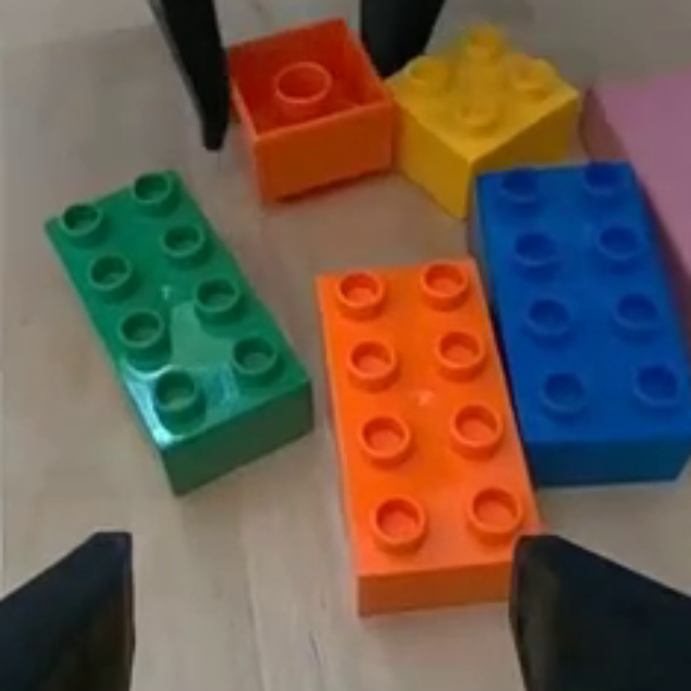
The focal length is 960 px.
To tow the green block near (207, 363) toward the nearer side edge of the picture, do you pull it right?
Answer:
no
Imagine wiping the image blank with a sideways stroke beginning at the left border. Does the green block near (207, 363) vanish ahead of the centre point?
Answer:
yes
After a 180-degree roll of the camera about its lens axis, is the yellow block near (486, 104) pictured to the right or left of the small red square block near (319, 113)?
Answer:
left
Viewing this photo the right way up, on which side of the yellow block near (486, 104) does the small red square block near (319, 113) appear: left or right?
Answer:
left
